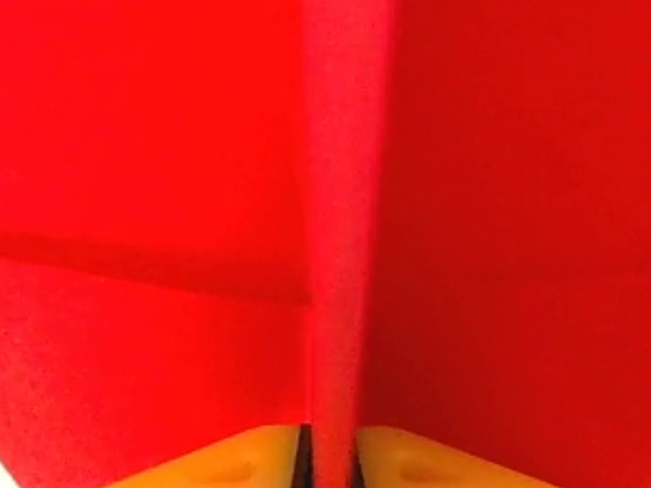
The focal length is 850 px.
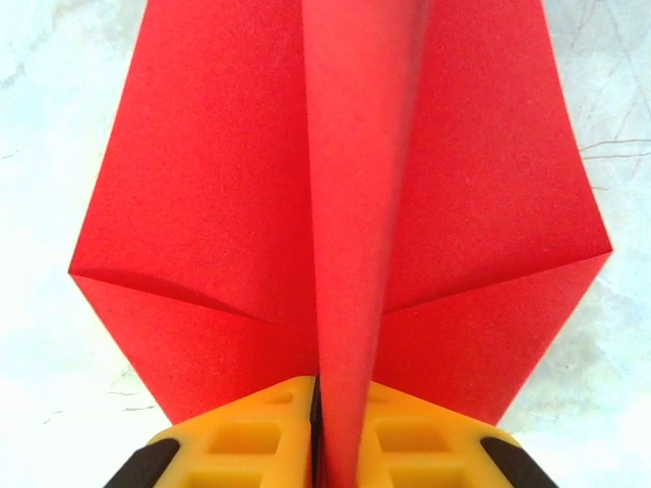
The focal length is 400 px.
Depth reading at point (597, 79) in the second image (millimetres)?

74 millimetres

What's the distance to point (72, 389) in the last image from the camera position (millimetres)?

101 millimetres

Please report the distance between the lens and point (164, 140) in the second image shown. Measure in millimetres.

77 millimetres

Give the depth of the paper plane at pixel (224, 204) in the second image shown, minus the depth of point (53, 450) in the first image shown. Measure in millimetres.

-20 millimetres

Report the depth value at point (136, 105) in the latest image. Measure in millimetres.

76 millimetres

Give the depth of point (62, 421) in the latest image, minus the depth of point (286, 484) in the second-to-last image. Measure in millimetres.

25 millimetres

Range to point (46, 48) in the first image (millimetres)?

87 millimetres

